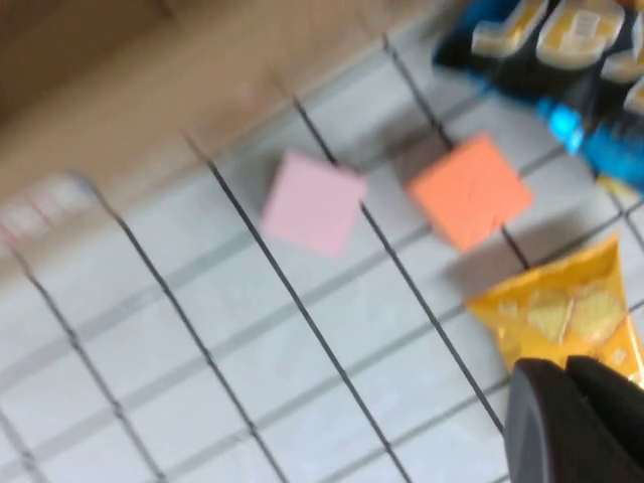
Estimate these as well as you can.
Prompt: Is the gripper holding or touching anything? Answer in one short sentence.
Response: The gripper's tip overlaps the edge of a yellow packet in view, but it isn't clear whether it is touching it.

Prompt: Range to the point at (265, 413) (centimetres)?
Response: It's 27.8 centimetres away.

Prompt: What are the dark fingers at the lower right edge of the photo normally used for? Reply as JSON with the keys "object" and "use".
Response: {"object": "gripper fingers", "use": "grasping and picking up objects"}

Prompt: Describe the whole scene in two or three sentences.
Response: A pale surface crossed by dark lines holds a pink block, an orange block, a shiny yellow packet and a dark packet with blue and yellow markings. A brown, blurry object runs along the upper left, and a blurry red-and-white item is at the left edge. Dark gripper fingers reach in from the lower right.

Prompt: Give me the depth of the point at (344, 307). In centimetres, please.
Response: 27.7 centimetres or so.

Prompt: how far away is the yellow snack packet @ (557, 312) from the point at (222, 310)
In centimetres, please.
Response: They're about 14.6 centimetres apart.

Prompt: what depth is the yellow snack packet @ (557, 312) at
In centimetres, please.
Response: It's about 26.0 centimetres away.

